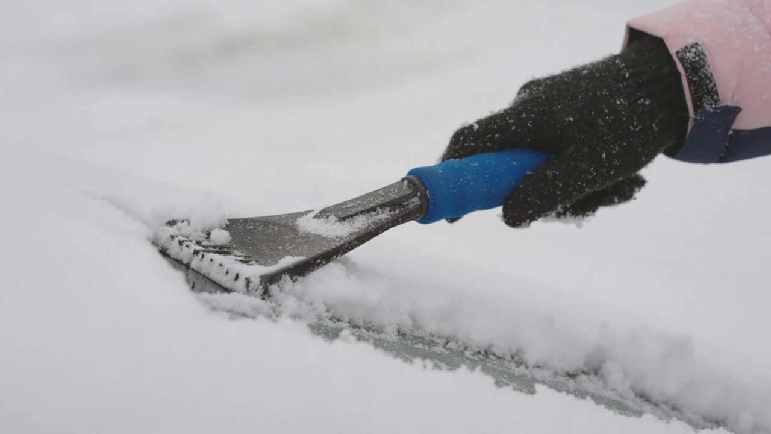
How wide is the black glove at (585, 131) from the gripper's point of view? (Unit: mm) 84
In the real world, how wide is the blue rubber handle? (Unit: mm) 31
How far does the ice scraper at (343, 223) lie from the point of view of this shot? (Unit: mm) 466
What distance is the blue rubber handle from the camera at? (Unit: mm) 493
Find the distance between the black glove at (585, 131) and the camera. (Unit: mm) 493
